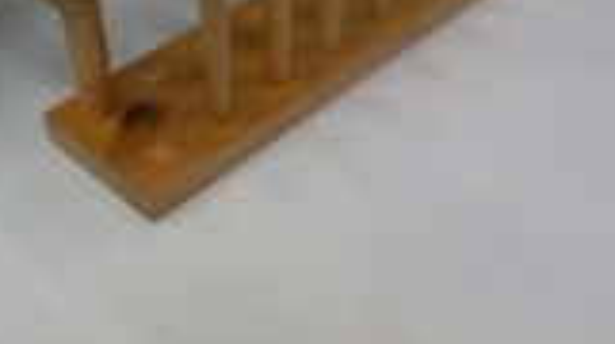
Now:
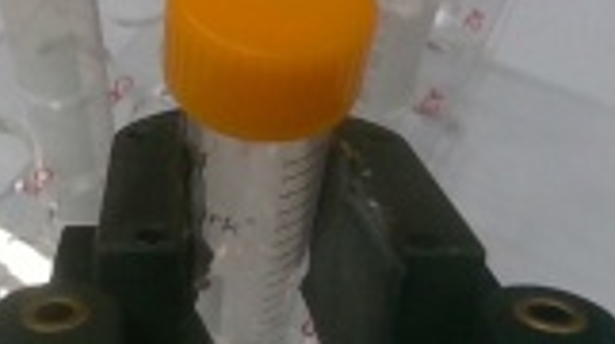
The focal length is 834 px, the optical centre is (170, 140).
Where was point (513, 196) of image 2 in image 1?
out of view
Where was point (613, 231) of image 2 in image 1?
out of view
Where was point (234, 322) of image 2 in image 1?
out of view
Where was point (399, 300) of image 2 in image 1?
out of view
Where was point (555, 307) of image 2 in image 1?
on the gripper
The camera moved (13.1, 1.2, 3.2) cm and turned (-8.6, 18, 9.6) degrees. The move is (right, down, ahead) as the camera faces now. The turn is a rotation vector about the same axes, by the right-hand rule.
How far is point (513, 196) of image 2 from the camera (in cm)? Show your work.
Same point in image 1: out of view, so can't triangulate
Depth ≈ 21.5 cm
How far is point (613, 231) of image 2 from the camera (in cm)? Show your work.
Same point in image 1: out of view, so can't triangulate
Depth ≈ 20.8 cm
